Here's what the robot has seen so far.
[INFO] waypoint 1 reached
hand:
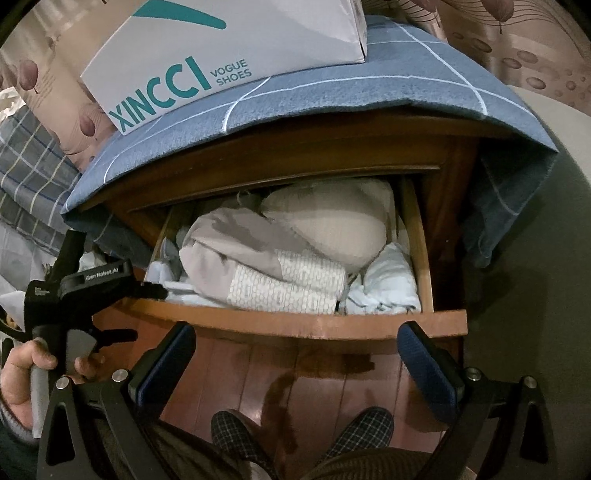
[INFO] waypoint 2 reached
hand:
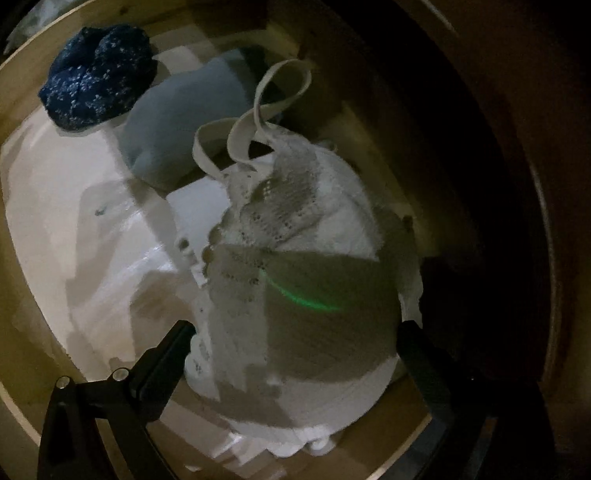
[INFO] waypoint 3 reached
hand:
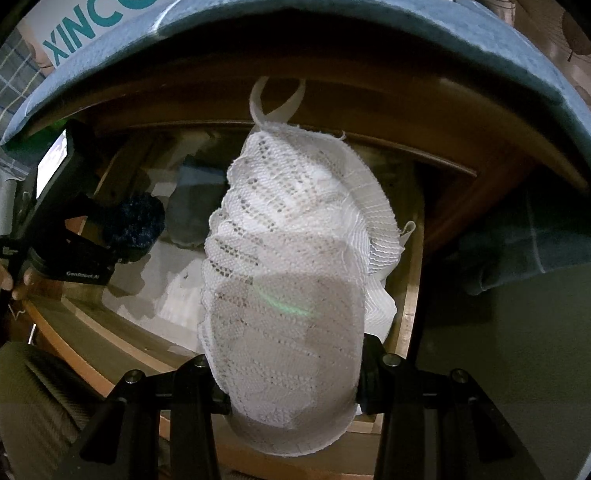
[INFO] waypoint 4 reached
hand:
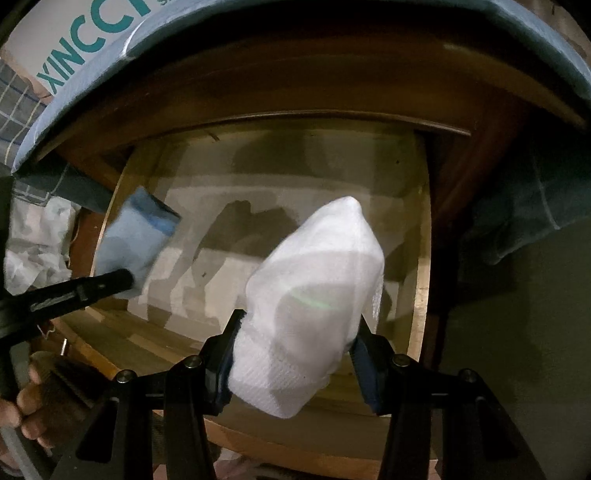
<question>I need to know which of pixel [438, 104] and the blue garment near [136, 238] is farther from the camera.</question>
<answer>blue garment near [136, 238]</answer>
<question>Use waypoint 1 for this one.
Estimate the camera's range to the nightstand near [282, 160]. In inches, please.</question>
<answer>7.4</answer>
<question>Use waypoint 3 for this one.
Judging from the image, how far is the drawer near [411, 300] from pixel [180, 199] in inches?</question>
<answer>9.4</answer>
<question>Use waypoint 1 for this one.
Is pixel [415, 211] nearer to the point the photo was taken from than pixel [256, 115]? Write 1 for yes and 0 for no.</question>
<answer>0</answer>
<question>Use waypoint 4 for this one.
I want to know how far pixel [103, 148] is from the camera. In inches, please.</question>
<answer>6.8</answer>
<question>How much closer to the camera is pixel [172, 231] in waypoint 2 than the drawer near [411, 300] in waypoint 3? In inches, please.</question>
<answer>1.4</answer>
